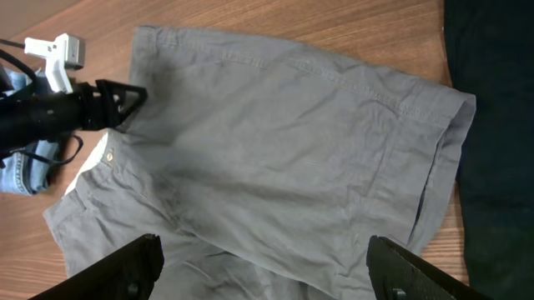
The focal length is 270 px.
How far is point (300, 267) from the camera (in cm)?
33.6
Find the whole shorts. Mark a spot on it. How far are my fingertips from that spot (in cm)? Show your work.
Where the fingertips would meet: at (263, 248), depth ≈ 9.5 cm
Whole shorts: at (275, 150), depth ≈ 37.3 cm
Forward = object depth − fingertip depth = 37.3 − 9.5 = 27.8 cm
Right of the fingertips ≈ 1.6 cm
Down from the fingertips ≈ -3.4 cm
Straight-line distance = √(forward² + right² + down²) = √(27.8² + 1.6² + (-3.4)²) = 28.1 cm
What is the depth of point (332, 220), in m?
0.338
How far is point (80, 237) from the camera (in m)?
0.484
